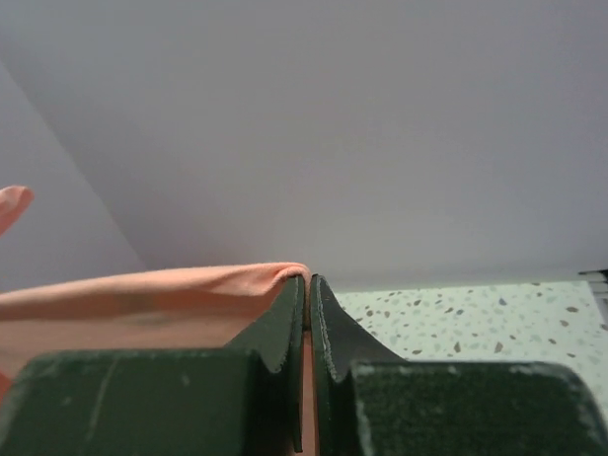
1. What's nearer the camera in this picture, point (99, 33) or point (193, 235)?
point (99, 33)
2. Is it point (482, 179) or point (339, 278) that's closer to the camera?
point (482, 179)
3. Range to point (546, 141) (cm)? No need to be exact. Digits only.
66
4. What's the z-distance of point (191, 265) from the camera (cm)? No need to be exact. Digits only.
110
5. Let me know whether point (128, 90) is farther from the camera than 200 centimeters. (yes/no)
No
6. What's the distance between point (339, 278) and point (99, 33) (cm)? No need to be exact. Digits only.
73
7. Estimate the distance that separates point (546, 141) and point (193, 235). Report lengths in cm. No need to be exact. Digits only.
81
